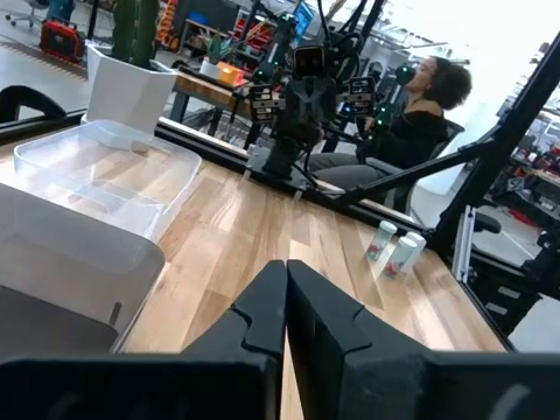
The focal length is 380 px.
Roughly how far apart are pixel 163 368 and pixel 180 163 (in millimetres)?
674

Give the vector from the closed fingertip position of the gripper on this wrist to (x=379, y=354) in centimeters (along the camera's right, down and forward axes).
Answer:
(1.2, 0.3, -5.1)

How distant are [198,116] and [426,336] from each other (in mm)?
1942

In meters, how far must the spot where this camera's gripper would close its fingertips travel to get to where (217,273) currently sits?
0.327

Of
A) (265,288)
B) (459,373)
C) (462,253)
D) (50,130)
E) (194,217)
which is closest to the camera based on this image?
(459,373)

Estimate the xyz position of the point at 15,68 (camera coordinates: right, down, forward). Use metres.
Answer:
(-2.754, -1.479, 3.740)

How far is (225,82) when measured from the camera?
1.992 m

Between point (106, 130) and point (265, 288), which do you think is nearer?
point (265, 288)

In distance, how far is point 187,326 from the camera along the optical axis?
13.02 inches

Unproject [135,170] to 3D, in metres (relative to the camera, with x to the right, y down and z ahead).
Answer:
(-0.225, -0.061, 0.575)

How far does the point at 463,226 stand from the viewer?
0.756 metres

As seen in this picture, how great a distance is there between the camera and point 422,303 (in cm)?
56.6

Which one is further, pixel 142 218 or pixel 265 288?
pixel 142 218

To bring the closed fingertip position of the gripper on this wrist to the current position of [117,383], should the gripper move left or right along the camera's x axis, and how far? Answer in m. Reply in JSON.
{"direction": "left", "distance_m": 0.018}

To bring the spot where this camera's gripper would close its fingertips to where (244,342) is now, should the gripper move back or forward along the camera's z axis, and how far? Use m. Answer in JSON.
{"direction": "back", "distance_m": 0.048}

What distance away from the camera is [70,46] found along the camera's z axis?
451.8 cm

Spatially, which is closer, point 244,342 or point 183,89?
point 244,342

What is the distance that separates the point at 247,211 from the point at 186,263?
209 millimetres

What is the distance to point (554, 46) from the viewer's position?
0.663 meters

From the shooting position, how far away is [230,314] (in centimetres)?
7.2

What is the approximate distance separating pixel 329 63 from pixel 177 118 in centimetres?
146.0

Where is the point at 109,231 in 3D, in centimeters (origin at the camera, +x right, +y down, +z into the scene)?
(-13.3, 1.7, 28.6)

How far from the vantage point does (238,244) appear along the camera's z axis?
0.502 m

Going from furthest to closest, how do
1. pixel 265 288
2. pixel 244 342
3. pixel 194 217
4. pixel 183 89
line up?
pixel 183 89 > pixel 194 217 > pixel 265 288 > pixel 244 342

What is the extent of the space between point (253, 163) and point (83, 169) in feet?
1.119

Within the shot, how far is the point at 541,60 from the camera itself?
0.677 metres

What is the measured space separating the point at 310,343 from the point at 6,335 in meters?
0.264
